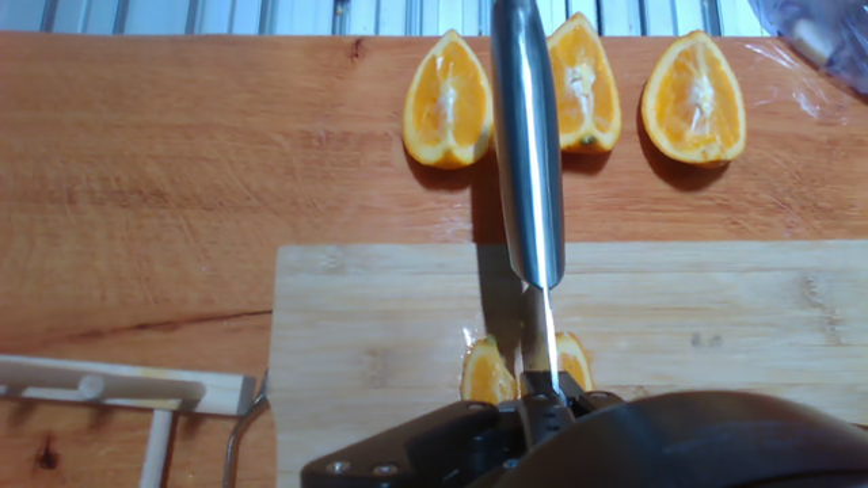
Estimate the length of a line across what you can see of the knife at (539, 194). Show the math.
Physical size ~ 2.0 cm
Opposite edges: (502, 198), (562, 192)
Size in the image = sqrt((562 - 502)**2 + (198 - 192)**2) = 60 px
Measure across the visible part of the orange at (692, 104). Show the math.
Physical size ~ 5.3 cm
Opposite edges: (645, 128), (736, 83)
Size in the image = sqrt((736 - 645)**2 + (128 - 83)**2) = 102 px
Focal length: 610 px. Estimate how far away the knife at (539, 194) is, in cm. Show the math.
Distance = focal length * physical size / size in the image = 610 * 2.0 / 60 = 20.3 cm
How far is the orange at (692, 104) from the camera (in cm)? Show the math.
Distance = focal length * physical size / size in the image = 610 * 5.3 / 102 = 31.7 cm
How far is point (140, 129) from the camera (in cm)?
35.9
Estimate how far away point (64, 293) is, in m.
0.333
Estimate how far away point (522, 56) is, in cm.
20.5
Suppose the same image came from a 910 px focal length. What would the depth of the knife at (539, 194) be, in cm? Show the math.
Distance = focal length * physical size / size in the image = 910 * 2.0 / 60 = 30.3 cm
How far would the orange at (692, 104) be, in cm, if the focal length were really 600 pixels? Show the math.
Distance = focal length * physical size / size in the image = 600 * 5.3 / 102 = 31.2 cm
